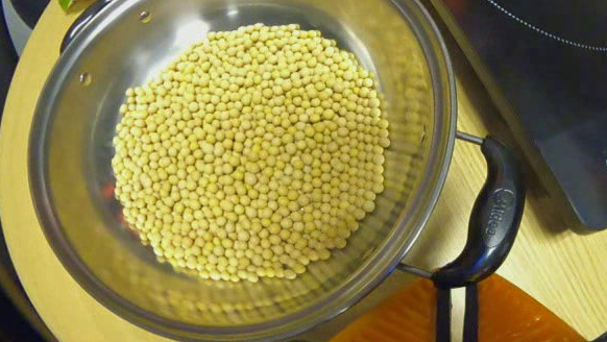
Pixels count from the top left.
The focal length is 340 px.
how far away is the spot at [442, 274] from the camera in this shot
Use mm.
That's 112mm.
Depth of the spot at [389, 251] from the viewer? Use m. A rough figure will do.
About 0.12m.
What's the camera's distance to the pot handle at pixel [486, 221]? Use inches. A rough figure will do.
4in or so.
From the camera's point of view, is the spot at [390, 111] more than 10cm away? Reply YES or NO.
YES
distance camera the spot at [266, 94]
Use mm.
The depth is 222mm.
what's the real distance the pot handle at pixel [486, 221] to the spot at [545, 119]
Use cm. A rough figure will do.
Close to 9cm.
